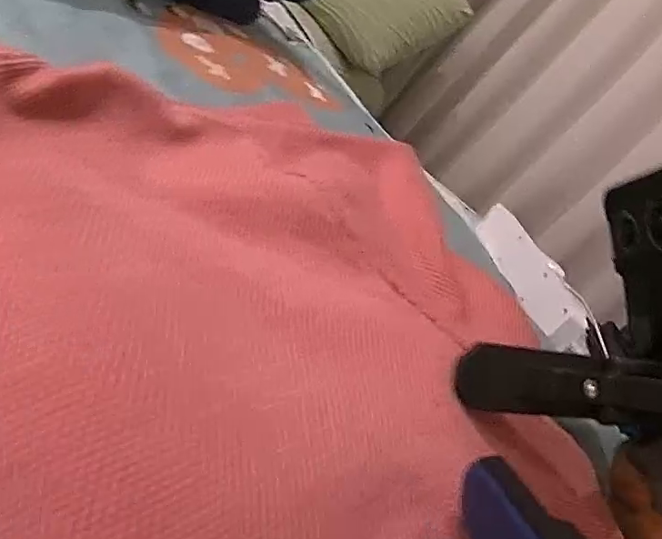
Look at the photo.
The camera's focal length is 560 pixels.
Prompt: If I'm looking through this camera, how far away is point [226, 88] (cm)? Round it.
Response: 26 cm or so.

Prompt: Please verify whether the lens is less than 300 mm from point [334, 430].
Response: yes

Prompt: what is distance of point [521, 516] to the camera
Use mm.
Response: Roughly 94 mm from the viewpoint.

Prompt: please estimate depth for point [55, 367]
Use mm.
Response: I'd say 80 mm.

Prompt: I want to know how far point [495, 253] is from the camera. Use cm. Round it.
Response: Somewhere near 61 cm.

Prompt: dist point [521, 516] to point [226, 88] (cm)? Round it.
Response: It comes to 23 cm.

